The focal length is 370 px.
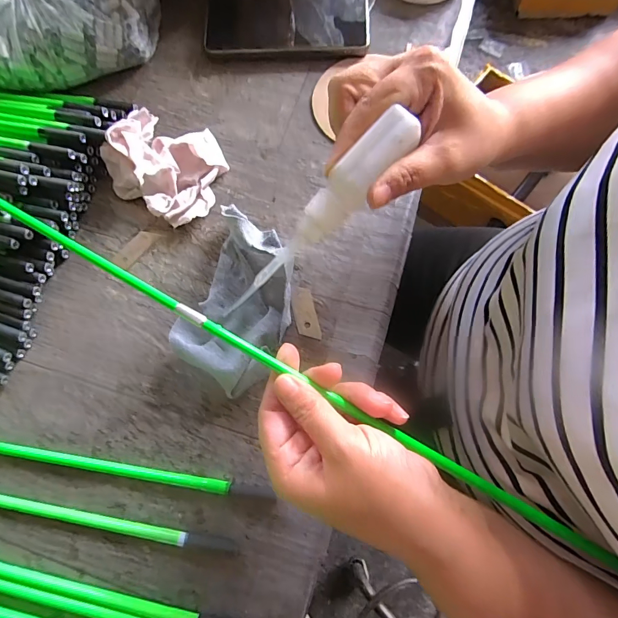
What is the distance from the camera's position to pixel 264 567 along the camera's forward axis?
0.863 feet

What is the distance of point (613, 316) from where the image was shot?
0.593 ft

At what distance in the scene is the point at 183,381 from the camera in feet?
0.969

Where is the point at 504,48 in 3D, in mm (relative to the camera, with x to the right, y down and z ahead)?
(659, -875, 1277)

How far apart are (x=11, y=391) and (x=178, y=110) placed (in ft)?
0.966

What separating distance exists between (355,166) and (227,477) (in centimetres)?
23.3

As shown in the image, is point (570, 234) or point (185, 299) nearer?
point (570, 234)

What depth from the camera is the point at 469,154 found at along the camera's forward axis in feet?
0.713

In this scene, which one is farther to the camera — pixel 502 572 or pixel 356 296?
pixel 356 296

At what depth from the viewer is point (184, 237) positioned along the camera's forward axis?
33.2 cm

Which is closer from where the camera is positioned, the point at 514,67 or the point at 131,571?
the point at 131,571

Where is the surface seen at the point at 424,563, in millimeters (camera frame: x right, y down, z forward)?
(54, 119, 173)

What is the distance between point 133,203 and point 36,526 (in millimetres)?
270

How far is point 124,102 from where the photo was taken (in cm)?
36.5

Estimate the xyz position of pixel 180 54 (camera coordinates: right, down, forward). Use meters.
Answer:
(-0.131, -0.258, 0.382)

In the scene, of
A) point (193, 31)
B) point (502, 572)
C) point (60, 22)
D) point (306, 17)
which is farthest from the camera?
point (306, 17)

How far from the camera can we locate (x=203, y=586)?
0.853 feet

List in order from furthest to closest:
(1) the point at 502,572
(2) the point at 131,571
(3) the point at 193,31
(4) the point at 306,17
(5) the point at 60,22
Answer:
(4) the point at 306,17, (3) the point at 193,31, (5) the point at 60,22, (2) the point at 131,571, (1) the point at 502,572

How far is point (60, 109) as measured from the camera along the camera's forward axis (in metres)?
0.338

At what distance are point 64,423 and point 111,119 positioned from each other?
0.275 m

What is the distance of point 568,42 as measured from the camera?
1257 mm

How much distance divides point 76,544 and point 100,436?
0.248ft

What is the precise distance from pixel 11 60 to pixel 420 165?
37.8 cm
